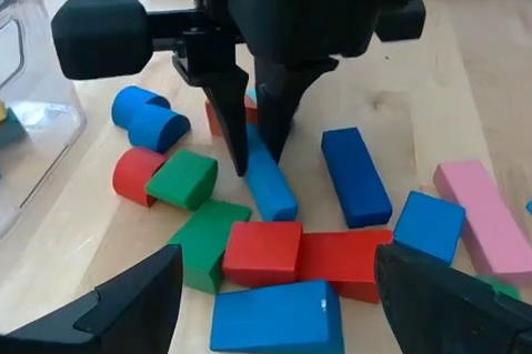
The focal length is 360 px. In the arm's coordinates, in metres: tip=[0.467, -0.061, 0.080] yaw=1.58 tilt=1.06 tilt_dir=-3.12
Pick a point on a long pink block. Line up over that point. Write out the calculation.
Long pink block: at (504, 259)
Going straight down, the gripper lands at: (272, 344)
Error right in the picture ~ 0.117 m
Error up in the picture ~ 0.037 m
Picture right, in the arm's axes = (cos(yaw), sin(yaw)) = (cos(1.58), sin(1.58)) = (-0.009, 1.000)
Picture up, in the arm's axes = (-sin(yaw), cos(yaw)) = (-1.000, -0.009)
Move = error right * picture right + error up * picture up = 0.117 * (-0.009, 1.000) + 0.037 * (-1.000, -0.009) = (-0.038, 0.117) m
Target = tip + move = (0.467, -0.061) + (-0.038, 0.117) = (0.429, 0.056) m
Length of the move = sqrt((-0.038)**2 + 0.117**2) = 0.123 m
Lined up before moving (within 0.02 m)? 0.123 >= 0.02, so no
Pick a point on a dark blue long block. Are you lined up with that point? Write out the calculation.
Dark blue long block: at (275, 320)
Going straight down, the gripper lands at: (272, 344)
Error right in the picture ~ 0.002 m
Error up in the picture ~ 0.010 m
Picture right, in the arm's axes = (cos(yaw), sin(yaw)) = (cos(1.58), sin(1.58)) = (-0.009, 1.000)
Picture up, in the arm's axes = (-sin(yaw), cos(yaw)) = (-1.000, -0.009)
Move = error right * picture right + error up * picture up = 0.002 * (-0.009, 1.000) + 0.010 * (-1.000, -0.009) = (-0.010, 0.002) m
Target = tip + move = (0.467, -0.061) + (-0.010, 0.002) = (0.457, -0.059) m
Length of the move = sqrt((-0.010)**2 + 0.002**2) = 0.010 m
Lined up (within 0.02 m)? 0.010 < 0.02, so yes
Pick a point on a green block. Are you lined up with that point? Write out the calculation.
Green block: at (181, 184)
Going straight down, the gripper lands at: (272, 344)
Error right in the picture ~ -0.048 m
Error up in the picture ~ 0.091 m
Picture right, in the arm's axes = (cos(yaw), sin(yaw)) = (cos(1.58), sin(1.58)) = (-0.009, 1.000)
Picture up, in the arm's axes = (-sin(yaw), cos(yaw)) = (-1.000, -0.009)
Move = error right * picture right + error up * picture up = -0.048 * (-0.009, 1.000) + 0.091 * (-1.000, -0.009) = (-0.091, -0.049) m
Target = tip + move = (0.467, -0.061) + (-0.091, -0.049) = (0.376, -0.110) m
Length of the move = sqrt((-0.091)**2 + (-0.049)**2) = 0.103 m
Lined up (within 0.02 m)? 0.103 >= 0.02, so no
